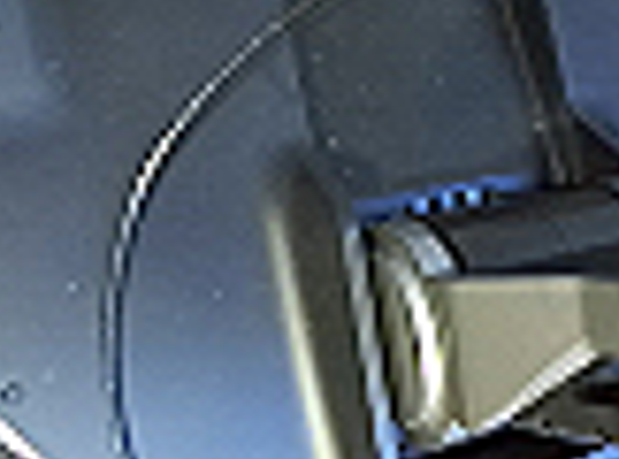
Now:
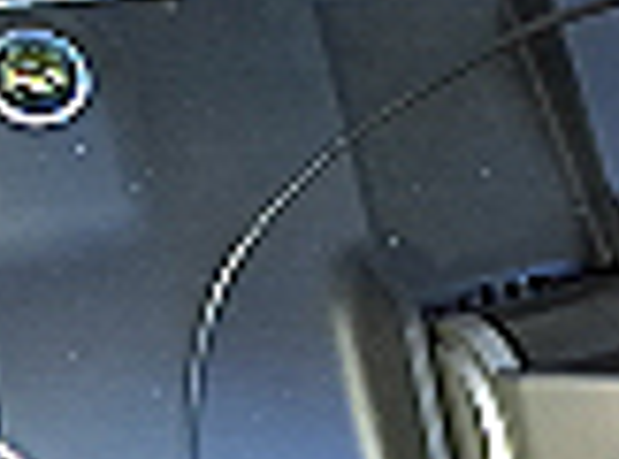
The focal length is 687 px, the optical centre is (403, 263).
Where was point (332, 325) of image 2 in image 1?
[264, 224]
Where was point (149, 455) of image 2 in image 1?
[64, 351]
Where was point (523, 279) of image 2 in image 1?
[472, 193]
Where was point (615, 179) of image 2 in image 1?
[574, 94]
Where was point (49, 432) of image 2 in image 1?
out of view
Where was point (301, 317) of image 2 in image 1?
[233, 217]
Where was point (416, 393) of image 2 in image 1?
[349, 298]
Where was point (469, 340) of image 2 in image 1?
[406, 243]
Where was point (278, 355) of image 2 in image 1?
[207, 256]
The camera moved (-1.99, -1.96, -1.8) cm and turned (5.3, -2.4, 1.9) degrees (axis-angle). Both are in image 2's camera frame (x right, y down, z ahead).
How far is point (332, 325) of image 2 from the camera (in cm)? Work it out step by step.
Match in image 1: (264, 224)
Lens distortion: small
Without the rotation = (264, 224) rotated by (-5.3, 2.4, -1.9) degrees = (294, 292)
Parallax in x = 294 − 332 = -38 px
Pixels from centre = 294 − 403 = -109 px
Depth = (focal length × move right − pixels from centre × move ahead) ÷ parallax = (687 × (-1.99) − (-109) × (-1.8)) ÷ (-38) = (-1367.13 − 196.2) ÷ (-38) = -1563.33 ÷ (-38) = 41.1 cm
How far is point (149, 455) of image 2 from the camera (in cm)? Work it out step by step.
Match in image 1: (64, 351)
Lens distortion: small
Without the rotation = (64, 351) rotated by (-5.3, 2.4, -1.9) degrees = (98, 425)
Parallax in x = 98 − 149 = -51 px
Pixels from centre = 98 − 403 = -305 px
Depth = (focal length × move right − pixels from centre × move ahead) ÷ parallax = (687 × (-1.99) − (-305) × (-1.8)) ÷ (-51) = (-1367.13 − 549) ÷ (-51) = -1916.13 ÷ (-51) = 37.6 cm
